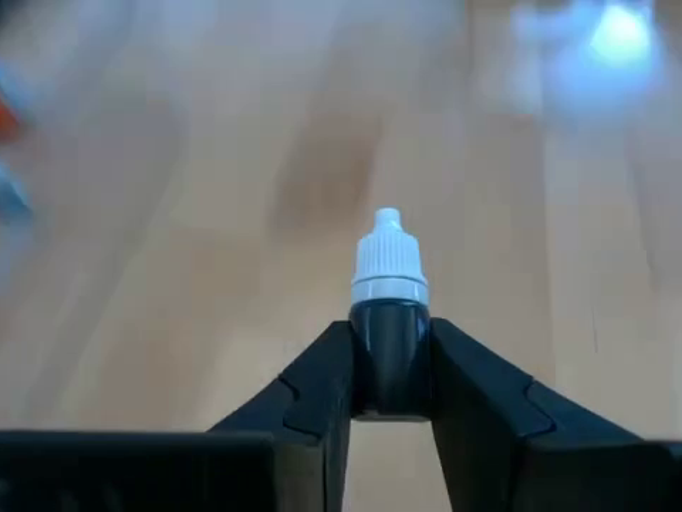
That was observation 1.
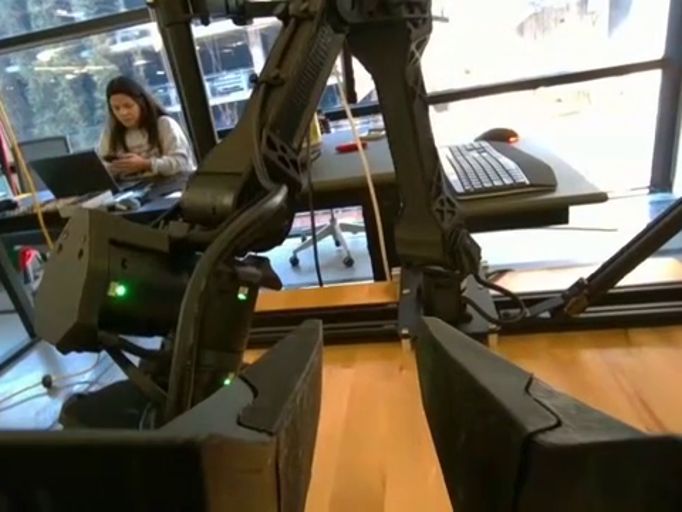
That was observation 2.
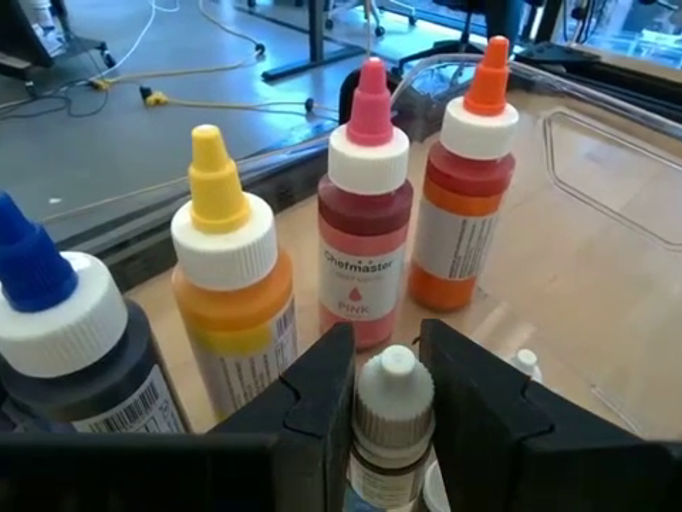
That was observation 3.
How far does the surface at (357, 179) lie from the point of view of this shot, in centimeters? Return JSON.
{"answer_cm": 15.0}
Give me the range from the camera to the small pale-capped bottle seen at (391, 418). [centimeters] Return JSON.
{"answer_cm": 8.4}
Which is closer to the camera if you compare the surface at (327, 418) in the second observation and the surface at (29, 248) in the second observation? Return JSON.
{"answer": "surface at (327, 418) in the second observation"}
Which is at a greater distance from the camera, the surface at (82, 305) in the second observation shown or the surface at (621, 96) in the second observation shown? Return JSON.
{"answer": "surface at (621, 96) in the second observation shown"}
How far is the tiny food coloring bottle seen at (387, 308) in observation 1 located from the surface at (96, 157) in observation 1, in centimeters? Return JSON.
{"answer_cm": 22.3}
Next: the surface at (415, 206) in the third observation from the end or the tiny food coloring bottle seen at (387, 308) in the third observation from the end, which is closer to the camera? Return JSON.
{"answer": "tiny food coloring bottle seen at (387, 308) in the third observation from the end"}
